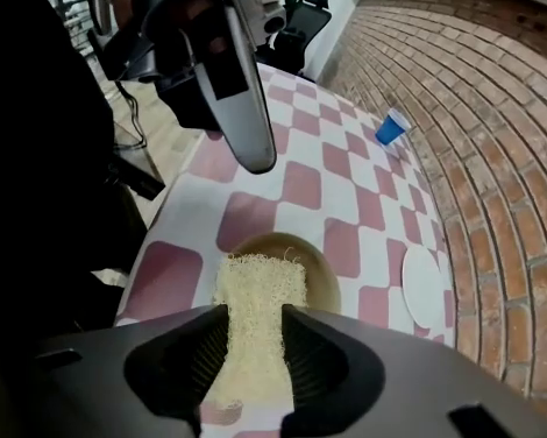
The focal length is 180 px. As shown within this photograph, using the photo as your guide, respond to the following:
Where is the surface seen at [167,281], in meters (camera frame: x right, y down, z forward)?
(-0.108, 0.065, 0.157)

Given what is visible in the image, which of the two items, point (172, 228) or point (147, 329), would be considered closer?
point (147, 329)

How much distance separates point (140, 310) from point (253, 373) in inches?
5.21

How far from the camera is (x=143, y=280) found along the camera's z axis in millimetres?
148

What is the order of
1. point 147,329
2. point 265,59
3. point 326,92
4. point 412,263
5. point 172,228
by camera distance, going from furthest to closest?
point 265,59, point 326,92, point 412,263, point 172,228, point 147,329

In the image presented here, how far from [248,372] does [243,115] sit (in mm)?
146

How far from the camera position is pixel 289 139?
0.314 metres

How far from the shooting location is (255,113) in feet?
0.303

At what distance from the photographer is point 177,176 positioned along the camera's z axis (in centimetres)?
21.1

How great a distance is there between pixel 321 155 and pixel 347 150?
0.280 feet

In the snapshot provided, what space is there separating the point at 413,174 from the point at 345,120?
0.258 m

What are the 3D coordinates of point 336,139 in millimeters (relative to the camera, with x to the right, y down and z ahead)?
(144, -177, 371)

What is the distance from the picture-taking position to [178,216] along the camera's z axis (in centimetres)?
18.9

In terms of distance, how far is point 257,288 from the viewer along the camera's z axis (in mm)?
113

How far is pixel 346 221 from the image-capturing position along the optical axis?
10.66 inches

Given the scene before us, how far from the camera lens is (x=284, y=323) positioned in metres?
0.100

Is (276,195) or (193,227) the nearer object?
(193,227)

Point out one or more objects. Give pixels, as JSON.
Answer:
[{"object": "tan bowl", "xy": [319, 272]}]
